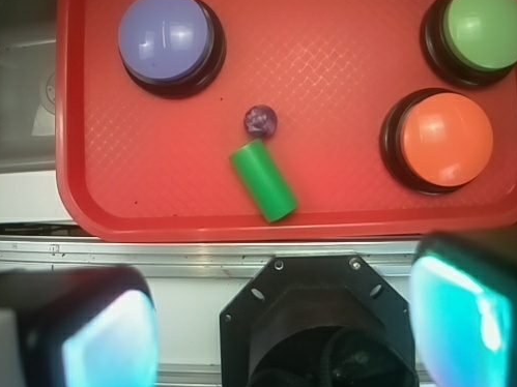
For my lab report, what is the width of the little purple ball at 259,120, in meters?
0.026 m or so.
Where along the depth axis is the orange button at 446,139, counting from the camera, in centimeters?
It's about 25.5 cm away.
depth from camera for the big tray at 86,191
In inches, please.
Estimated at 11.1 in.
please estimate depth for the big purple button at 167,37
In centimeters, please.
The depth is 25.1 cm.
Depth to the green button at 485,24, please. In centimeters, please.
About 25.9 cm from the camera.
